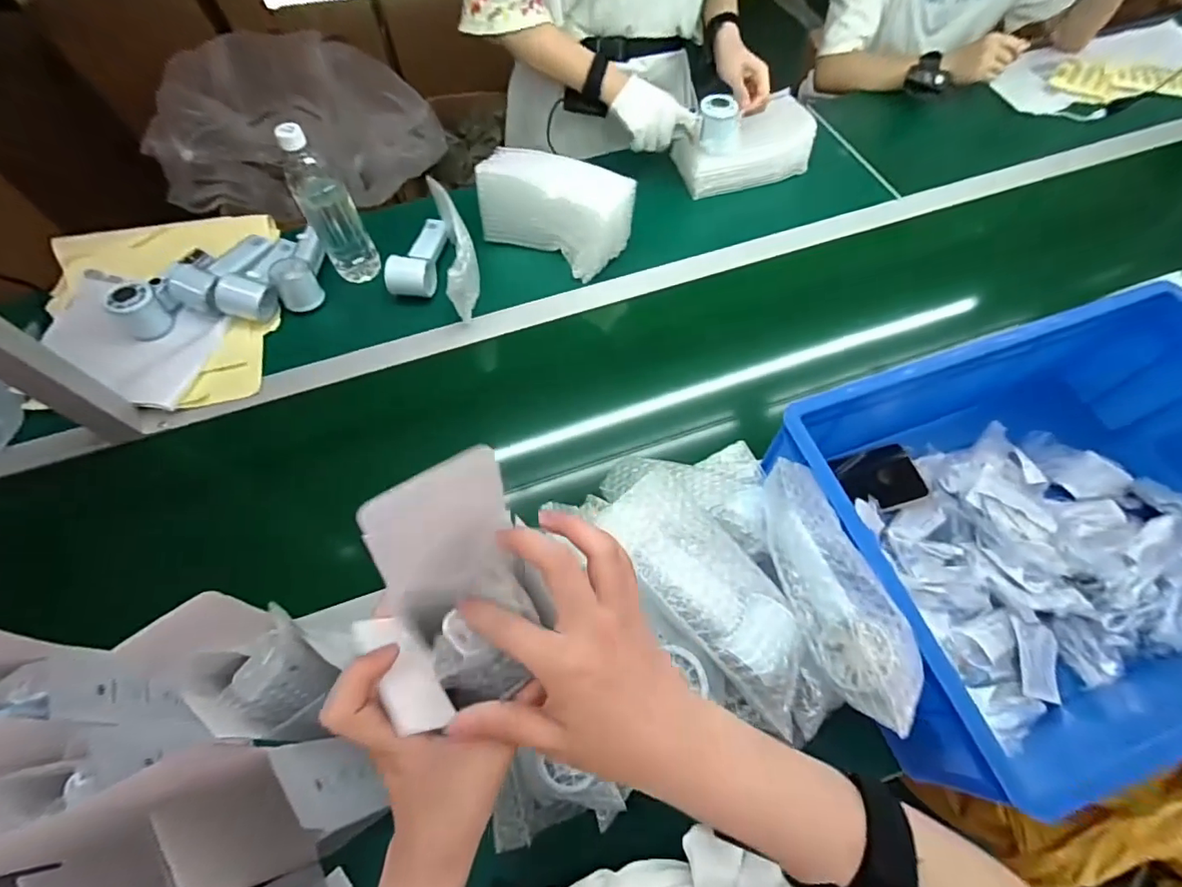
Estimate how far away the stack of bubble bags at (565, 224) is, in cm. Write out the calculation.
Edge pixels: (475, 178), (630, 237)
True size ≈ 24.3 cm
Size in pixels = √((630 − 475)² + (237 − 178)²) = 166 px
Focal length ≈ 520 px
Depth = focal length × true size ÷ size in pixels = 520 × 24.3 ÷ 166 = 76.1 cm
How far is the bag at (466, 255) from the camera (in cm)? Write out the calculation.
Edge pixels: (439, 183), (464, 322)
True size ≈ 19.8 cm
Size in pixels = √((464 − 439)² + (322 − 183)²) = 141 px
Depth = focal length × true size ÷ size in pixels = 520 × 19.8 ÷ 141 = 73.0 cm
